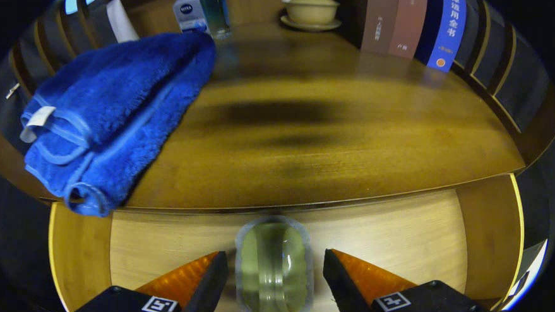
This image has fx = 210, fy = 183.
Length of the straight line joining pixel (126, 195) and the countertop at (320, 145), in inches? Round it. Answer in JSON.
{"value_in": 5}
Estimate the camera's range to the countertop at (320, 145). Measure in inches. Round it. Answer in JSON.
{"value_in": 5}
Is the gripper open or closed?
The gripper is open, with a gap between its two fingers.
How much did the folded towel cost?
I can't tell what the towel cost from a photo.
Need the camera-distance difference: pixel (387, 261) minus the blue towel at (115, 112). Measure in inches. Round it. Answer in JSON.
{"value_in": 3}
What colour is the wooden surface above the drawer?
The wooden surface is brown.
